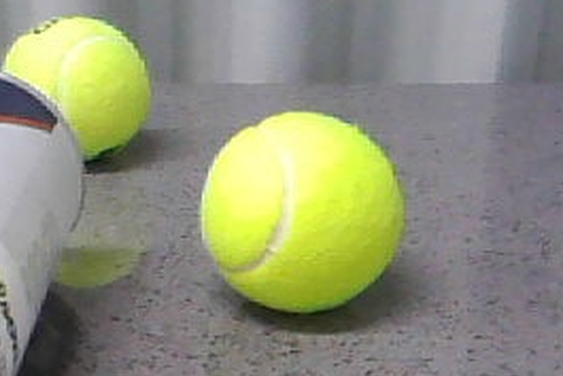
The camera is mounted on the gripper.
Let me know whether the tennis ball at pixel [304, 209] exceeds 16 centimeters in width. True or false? False.
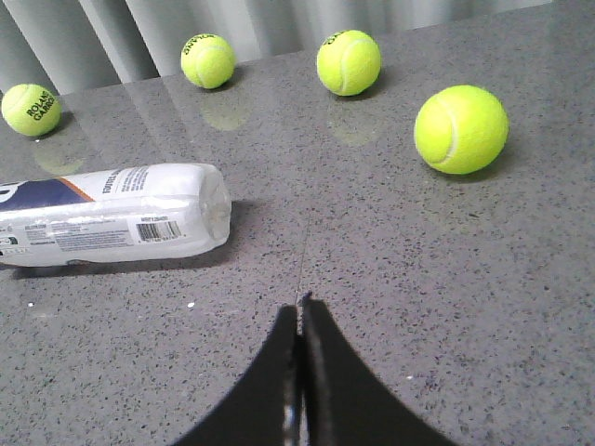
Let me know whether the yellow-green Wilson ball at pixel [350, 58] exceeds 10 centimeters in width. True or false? False.
